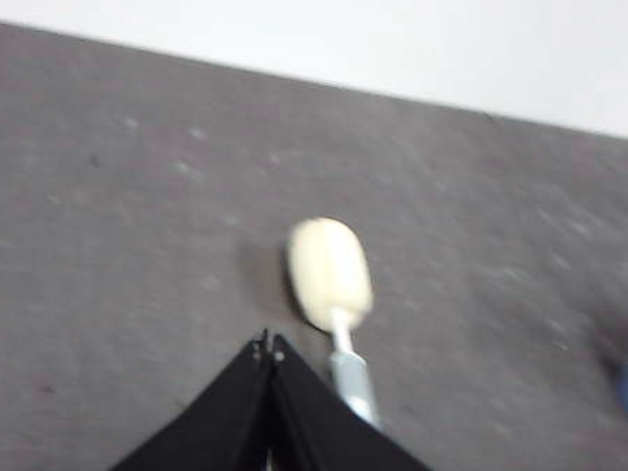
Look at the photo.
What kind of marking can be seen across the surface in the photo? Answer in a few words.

Faint, scattered lighter specks

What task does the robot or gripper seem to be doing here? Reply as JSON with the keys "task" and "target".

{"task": "reaching toward an object, likely to pick it up", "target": "tool with a pale yellow rounded head and a grey handle"}

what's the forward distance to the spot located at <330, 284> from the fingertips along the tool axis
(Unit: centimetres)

About 27.7 cm.

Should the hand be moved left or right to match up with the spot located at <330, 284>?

Right.

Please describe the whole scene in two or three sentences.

A blurry view shows a tool with a cream, rounded head and a grey handle lying on a dark grey-brown, speckled surface. Dark, pointed gripper fingers reach in from the bottom, close to the handle. A white area runs along the top, and part of something dark and blue shows at the right edge.

